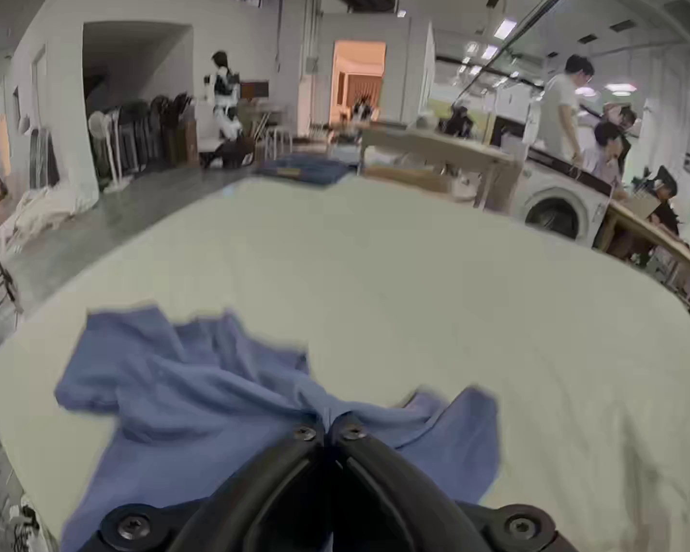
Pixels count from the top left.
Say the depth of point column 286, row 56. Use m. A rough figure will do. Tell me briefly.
In camera coordinates, point column 286, row 56 has a depth of 4.4 meters.

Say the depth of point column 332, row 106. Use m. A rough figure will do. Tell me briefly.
In camera coordinates, point column 332, row 106 has a depth of 5.6 meters.

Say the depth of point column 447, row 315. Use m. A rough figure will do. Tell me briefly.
In camera coordinates, point column 447, row 315 has a depth of 0.4 meters.

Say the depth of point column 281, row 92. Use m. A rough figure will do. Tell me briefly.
In camera coordinates, point column 281, row 92 has a depth of 4.9 meters.

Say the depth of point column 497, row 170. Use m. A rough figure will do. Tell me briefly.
In camera coordinates, point column 497, row 170 has a depth of 1.4 meters.

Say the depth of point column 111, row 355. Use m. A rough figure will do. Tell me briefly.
In camera coordinates, point column 111, row 355 has a depth of 0.2 meters.

